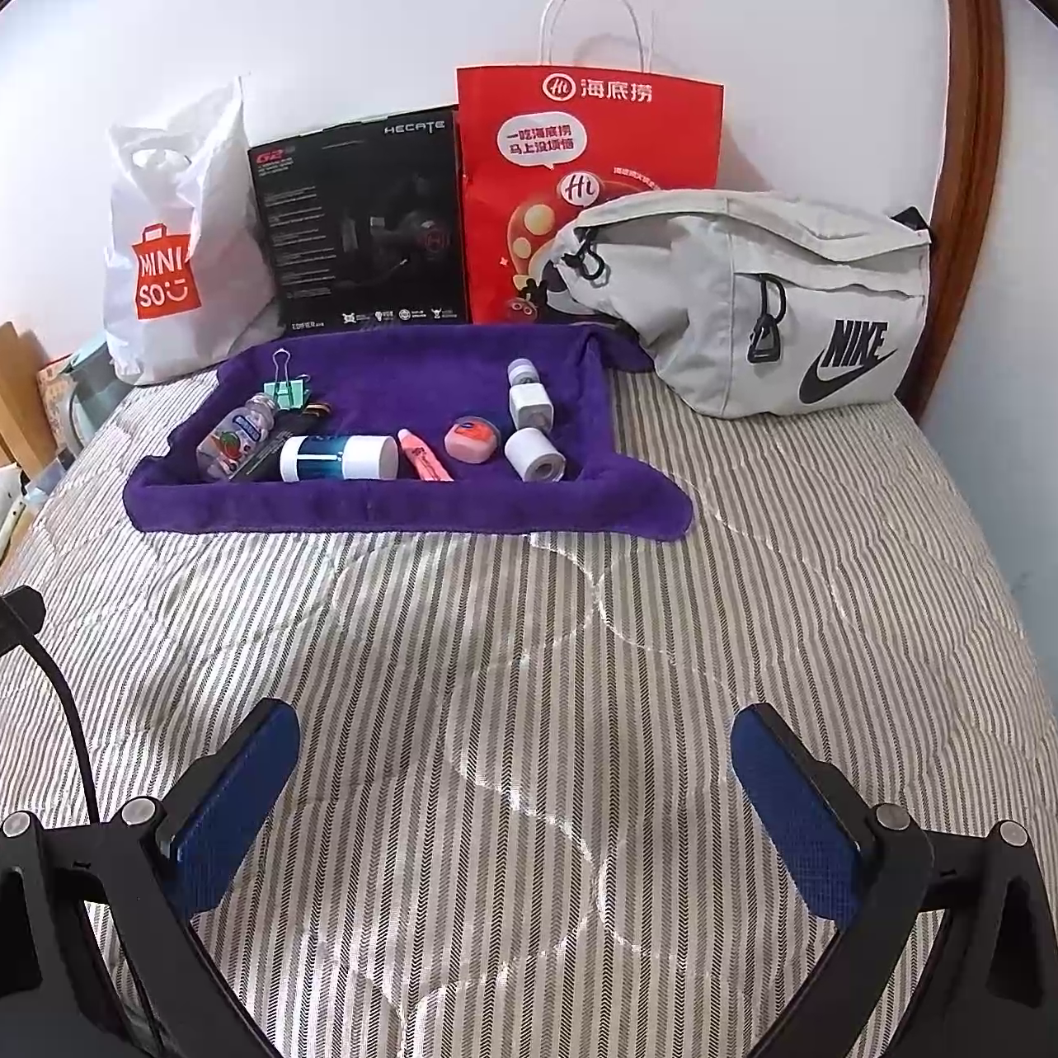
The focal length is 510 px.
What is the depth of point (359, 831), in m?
0.197
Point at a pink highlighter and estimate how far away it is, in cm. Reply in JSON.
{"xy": [425, 455], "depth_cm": 33.0}
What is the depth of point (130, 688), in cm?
23.8
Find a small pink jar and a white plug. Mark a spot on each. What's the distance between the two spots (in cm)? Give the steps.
Small pink jar: pixel (472, 439), depth ≈ 33.0 cm
White plug: pixel (529, 403), depth ≈ 33.9 cm
Difference across the image ≈ 4.8 cm
Depth difference = 33.9 − 33.0 = 0.9 cm
Distance = √(difference across the image² + depth difference²) = √(4.8² + 0.9²) = 4.9 cm
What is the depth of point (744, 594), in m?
0.272
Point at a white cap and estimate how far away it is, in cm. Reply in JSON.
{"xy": [533, 455], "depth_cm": 30.4}
